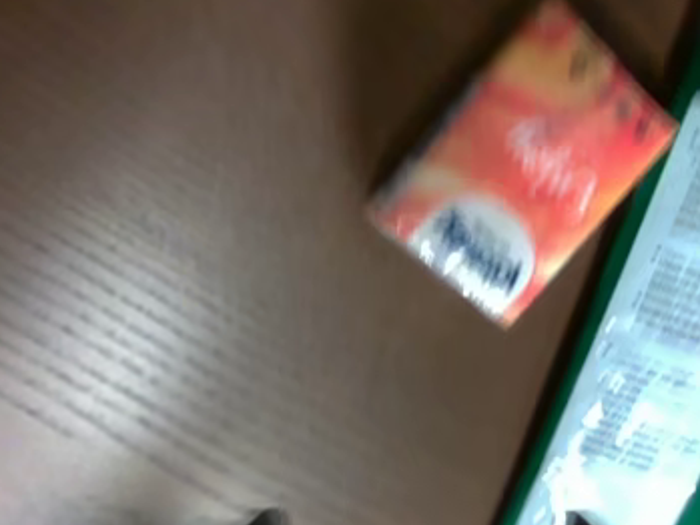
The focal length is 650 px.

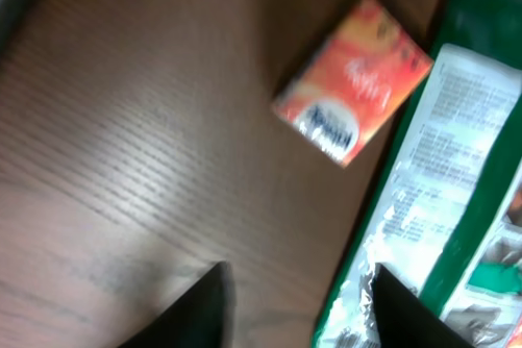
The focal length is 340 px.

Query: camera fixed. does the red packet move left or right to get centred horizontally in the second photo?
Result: left
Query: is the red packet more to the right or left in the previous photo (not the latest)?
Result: right
